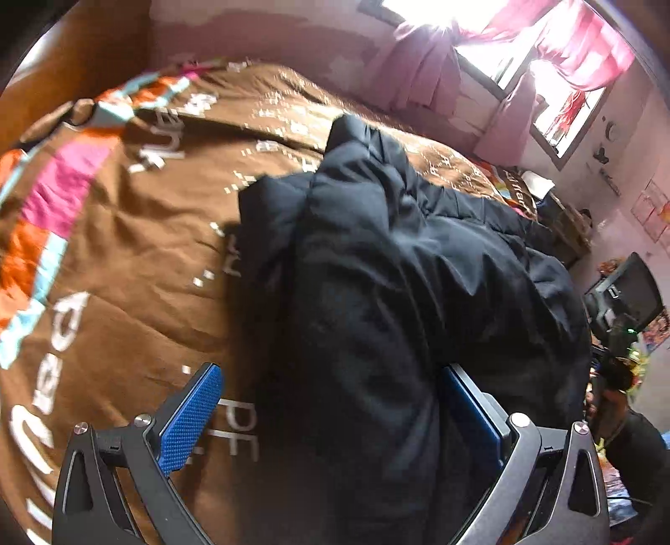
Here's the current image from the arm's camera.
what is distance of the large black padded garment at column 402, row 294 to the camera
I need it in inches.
It's 4 in away.

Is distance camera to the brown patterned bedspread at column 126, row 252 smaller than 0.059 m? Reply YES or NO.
NO.

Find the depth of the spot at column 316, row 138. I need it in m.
Roughly 0.32 m from the viewpoint.

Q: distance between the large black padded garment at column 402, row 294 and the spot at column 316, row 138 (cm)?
31 cm or so.

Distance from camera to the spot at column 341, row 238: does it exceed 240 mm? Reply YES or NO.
NO.

